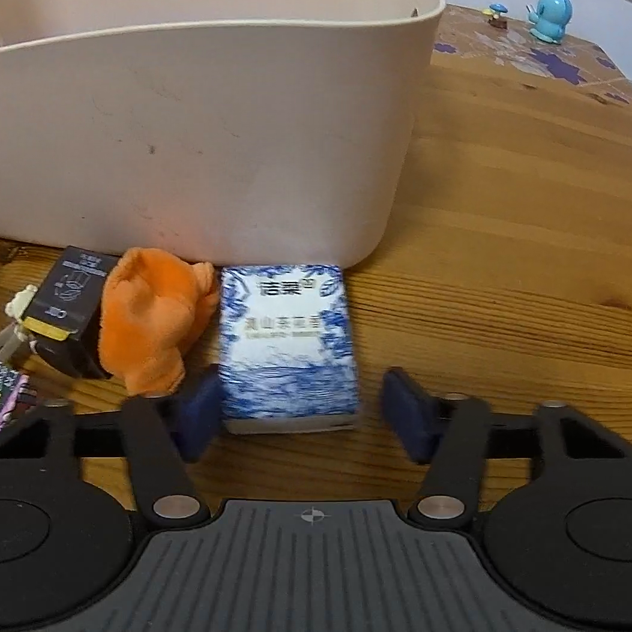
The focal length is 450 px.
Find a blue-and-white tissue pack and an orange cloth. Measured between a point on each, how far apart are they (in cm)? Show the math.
Blue-and-white tissue pack: at (289, 373), depth ≈ 14.3 cm
Orange cloth: at (159, 302), depth ≈ 15.3 cm
Gap across the image ≈ 5.2 cm
Depth gap = 15.3 − 14.3 = 1.0 cm
Straight-line distance = √(gap across the image² + depth gap²) = √(5.2² + 1.0²) = 5.3 cm
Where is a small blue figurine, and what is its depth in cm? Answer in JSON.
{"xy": [553, 12], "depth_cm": 40.0}
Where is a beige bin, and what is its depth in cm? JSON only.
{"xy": [206, 96], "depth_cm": 11.7}
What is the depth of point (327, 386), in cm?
14.1
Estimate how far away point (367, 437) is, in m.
0.152
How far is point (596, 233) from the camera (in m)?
0.224
